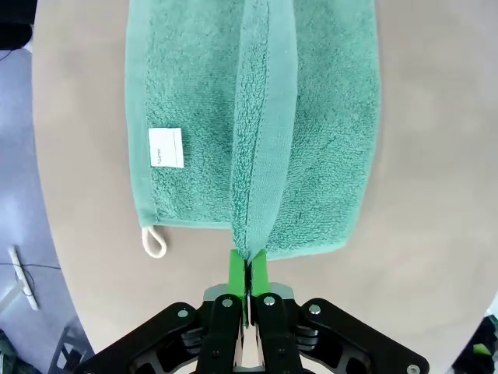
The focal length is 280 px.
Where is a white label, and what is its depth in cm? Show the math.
Location: (165, 147)
Endpoints: (166, 128), (166, 167)
Span in the image = 167 − 128 = 39 px
Actual span ≈ 3.1 cm
Depth = focal length × actual span / span in the image = 280 × 3.1 / 39 = 22.3 cm
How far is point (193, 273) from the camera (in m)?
0.26
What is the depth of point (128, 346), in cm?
7.8
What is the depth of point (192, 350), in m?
0.10
